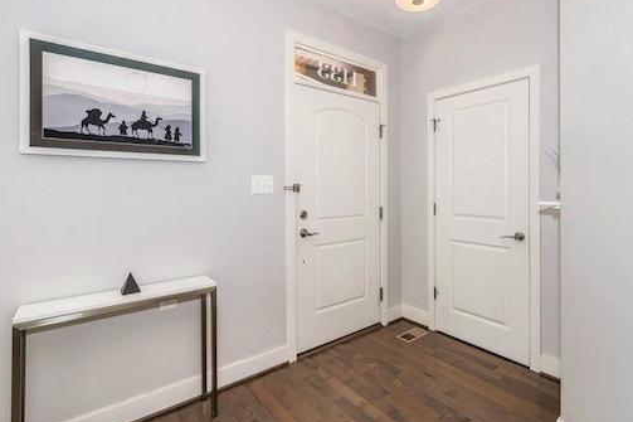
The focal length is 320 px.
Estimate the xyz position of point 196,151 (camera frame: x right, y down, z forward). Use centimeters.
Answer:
(-73, -37, 202)

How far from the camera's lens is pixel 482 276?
8.59 ft

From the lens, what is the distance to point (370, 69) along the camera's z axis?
293 centimetres

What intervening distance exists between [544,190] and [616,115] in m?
1.15

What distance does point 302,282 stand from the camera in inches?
102

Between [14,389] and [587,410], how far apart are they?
2439 mm

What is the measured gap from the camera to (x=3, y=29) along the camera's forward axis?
151 centimetres

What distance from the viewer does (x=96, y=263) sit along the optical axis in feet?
5.87

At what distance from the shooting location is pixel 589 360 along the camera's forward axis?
1375 mm

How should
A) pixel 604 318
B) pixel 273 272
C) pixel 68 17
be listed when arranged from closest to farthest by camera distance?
pixel 604 318 → pixel 68 17 → pixel 273 272

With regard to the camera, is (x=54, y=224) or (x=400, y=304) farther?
(x=400, y=304)

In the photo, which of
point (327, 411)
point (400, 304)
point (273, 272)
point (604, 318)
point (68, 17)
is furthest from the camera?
point (400, 304)

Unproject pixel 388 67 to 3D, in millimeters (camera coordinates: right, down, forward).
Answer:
(706, -1406, 3025)

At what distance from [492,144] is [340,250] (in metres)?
1.51

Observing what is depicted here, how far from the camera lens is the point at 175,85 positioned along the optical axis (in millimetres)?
1930

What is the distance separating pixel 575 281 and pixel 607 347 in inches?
12.0

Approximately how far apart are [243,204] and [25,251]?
1.11m

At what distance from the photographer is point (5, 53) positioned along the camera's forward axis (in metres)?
1.52

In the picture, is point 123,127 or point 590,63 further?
point 123,127

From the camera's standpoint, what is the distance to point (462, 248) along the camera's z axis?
274cm

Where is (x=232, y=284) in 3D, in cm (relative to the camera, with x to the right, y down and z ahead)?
(-56, 48, 223)

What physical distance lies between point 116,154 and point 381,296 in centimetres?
243

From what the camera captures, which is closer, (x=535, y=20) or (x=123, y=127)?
(x=123, y=127)
